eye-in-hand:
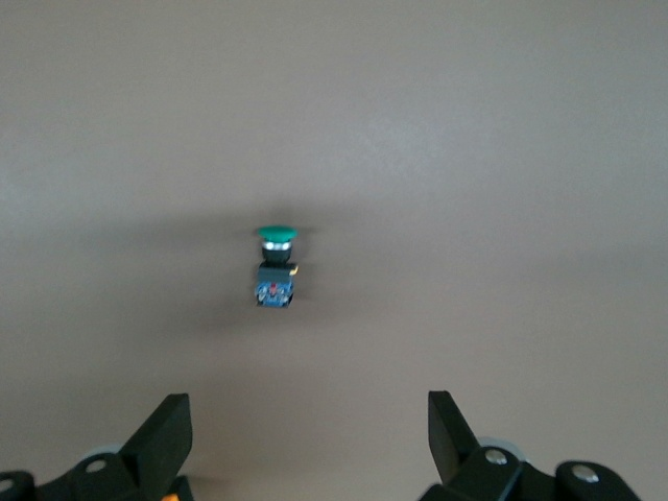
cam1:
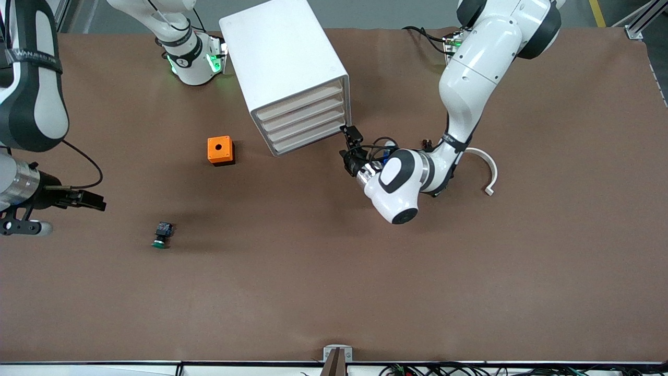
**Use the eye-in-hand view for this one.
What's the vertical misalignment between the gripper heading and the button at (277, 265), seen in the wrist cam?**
up: 1.8 cm

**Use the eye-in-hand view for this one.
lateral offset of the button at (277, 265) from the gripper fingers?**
left: 4.6 cm

